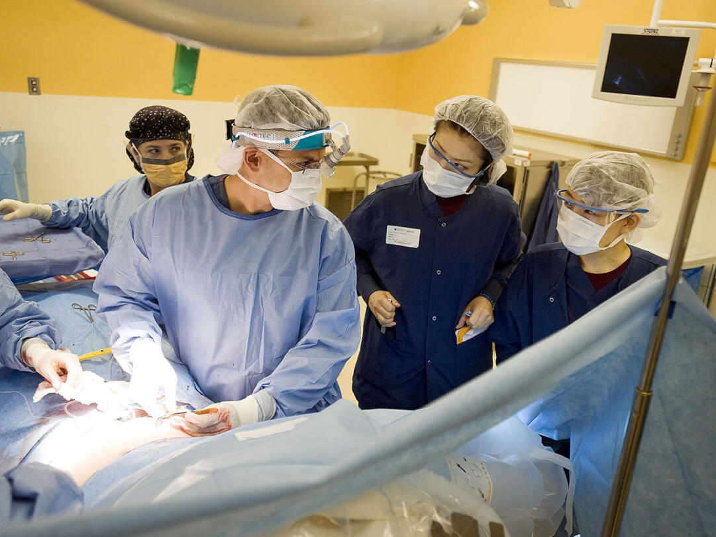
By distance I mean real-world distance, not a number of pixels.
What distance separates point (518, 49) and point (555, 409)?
367 centimetres

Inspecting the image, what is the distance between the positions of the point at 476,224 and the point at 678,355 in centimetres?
107

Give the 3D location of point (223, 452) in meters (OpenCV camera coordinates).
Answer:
(-0.18, 0.25, 0.76)

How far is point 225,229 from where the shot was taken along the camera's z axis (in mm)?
1501

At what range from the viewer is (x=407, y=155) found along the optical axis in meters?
5.35

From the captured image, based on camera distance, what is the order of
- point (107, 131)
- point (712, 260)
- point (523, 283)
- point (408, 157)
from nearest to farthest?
1. point (523, 283)
2. point (712, 260)
3. point (107, 131)
4. point (408, 157)

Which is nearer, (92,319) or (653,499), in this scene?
(653,499)

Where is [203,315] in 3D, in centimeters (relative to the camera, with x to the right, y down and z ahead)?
(-40, 12, 148)

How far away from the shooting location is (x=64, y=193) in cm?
432

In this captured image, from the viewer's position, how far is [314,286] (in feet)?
4.91

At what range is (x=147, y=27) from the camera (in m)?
0.52

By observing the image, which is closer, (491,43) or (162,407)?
(162,407)

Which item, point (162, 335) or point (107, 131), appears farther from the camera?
point (107, 131)

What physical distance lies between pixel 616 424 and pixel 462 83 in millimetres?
4130

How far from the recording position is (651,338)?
828 millimetres

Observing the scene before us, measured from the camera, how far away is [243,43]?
0.53m

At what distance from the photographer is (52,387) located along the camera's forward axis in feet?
4.82

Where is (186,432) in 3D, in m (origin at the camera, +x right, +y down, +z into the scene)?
(-0.39, 0.38, 1.29)

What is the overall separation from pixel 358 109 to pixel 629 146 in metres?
2.67

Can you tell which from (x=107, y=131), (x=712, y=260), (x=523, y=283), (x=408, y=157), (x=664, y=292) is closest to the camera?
(x=664, y=292)

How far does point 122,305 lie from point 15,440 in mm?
392

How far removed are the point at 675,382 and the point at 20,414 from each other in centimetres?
146

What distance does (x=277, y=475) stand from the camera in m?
0.58
